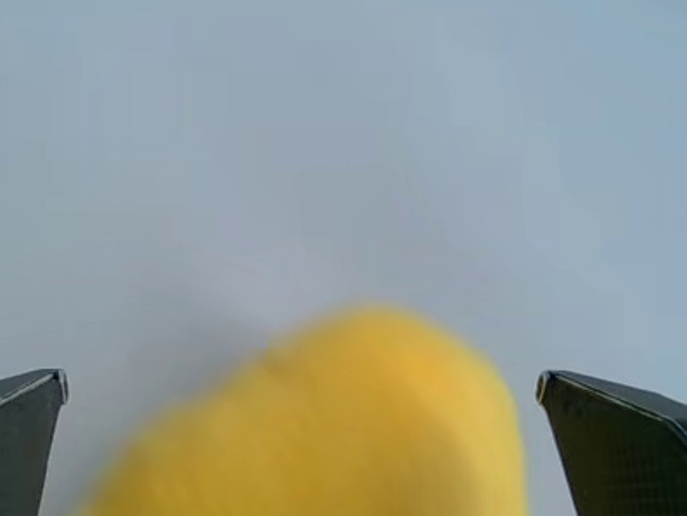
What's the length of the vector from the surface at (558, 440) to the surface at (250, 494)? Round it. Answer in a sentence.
The segment joining the surface at (558, 440) and the surface at (250, 494) has a length of 5 cm.
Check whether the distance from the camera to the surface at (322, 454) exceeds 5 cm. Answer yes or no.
yes
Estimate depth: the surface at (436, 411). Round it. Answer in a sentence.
The distance between the lens and the surface at (436, 411) is 11 cm.
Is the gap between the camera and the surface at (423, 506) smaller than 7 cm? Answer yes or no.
no
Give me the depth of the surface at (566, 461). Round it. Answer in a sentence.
The estimated depth of the surface at (566, 461) from the camera is 10 cm.
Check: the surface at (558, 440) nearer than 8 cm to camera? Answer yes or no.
no
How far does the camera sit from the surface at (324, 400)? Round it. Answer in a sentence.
In this image, the depth of the surface at (324, 400) is roughly 11 cm.
